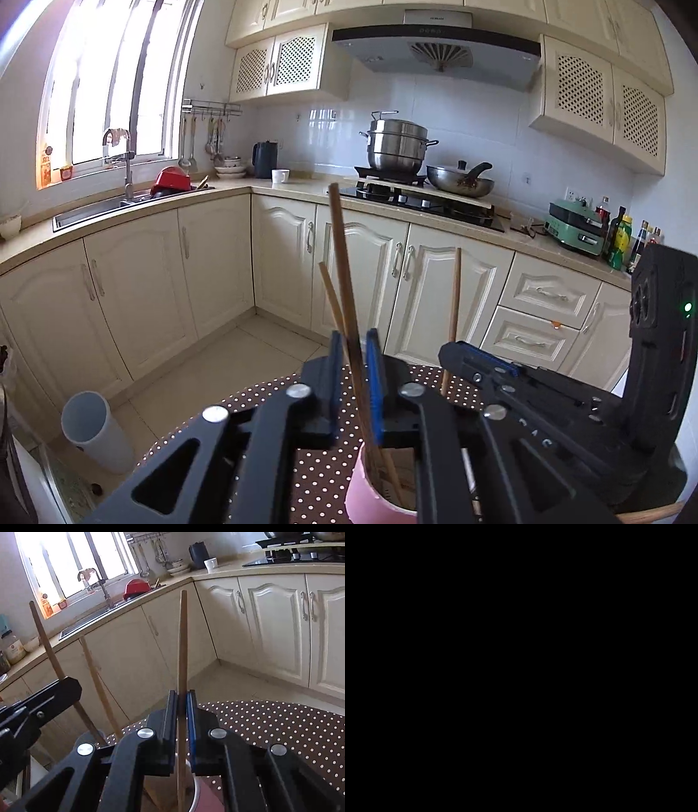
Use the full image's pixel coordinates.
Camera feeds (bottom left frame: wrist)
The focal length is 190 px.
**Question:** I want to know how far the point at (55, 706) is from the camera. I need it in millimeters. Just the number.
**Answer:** 108

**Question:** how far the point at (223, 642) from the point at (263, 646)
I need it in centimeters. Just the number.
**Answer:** 37.1

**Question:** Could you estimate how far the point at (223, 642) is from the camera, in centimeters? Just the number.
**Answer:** 143.0

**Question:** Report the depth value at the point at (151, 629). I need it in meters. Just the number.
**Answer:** 1.226

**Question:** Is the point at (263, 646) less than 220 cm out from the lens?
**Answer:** Yes.

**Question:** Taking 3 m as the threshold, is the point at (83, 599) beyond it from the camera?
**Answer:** No.

